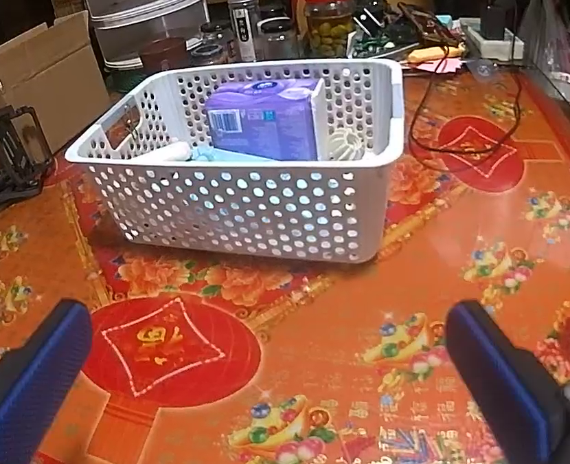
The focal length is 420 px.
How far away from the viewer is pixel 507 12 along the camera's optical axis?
839 mm

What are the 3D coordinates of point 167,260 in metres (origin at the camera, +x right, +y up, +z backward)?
(-0.119, -0.030, -0.420)

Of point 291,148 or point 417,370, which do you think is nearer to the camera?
point 417,370

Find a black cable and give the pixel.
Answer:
[465, 152]

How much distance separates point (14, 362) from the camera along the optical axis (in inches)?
3.08

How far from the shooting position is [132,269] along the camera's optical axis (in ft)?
1.36

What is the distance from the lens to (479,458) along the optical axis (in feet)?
0.77

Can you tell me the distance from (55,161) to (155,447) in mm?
519

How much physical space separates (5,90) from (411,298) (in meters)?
0.61

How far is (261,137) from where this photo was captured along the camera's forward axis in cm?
43.0

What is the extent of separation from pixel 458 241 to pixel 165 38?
59.2 cm

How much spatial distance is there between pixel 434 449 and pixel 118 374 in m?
0.25

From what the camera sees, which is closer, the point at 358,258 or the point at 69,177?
the point at 358,258

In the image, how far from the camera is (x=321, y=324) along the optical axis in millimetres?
340

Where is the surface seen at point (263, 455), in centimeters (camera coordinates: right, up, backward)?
(-1.3, -15.6, -26.4)

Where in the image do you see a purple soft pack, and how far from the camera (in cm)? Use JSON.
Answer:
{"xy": [264, 121], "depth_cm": 41.8}

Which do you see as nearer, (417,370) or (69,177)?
(417,370)

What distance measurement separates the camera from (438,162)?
1.559 feet

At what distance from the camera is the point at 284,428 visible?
0.912ft
